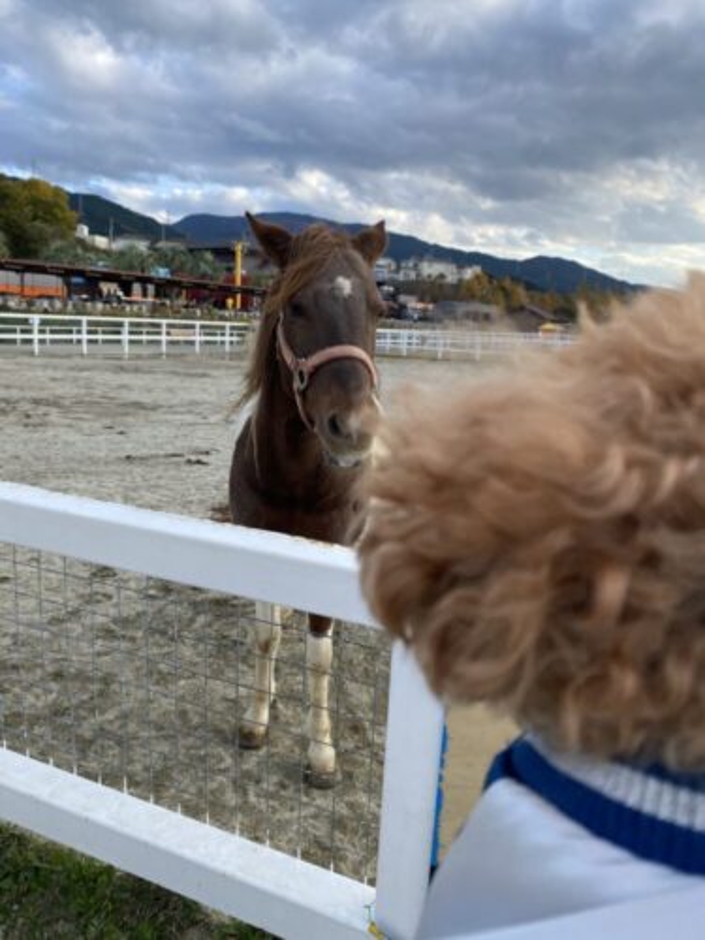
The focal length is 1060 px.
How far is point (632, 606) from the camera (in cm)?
119.4
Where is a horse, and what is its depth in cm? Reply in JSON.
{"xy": [309, 435], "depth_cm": 288.2}
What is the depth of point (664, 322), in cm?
124.7
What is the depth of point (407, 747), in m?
1.76
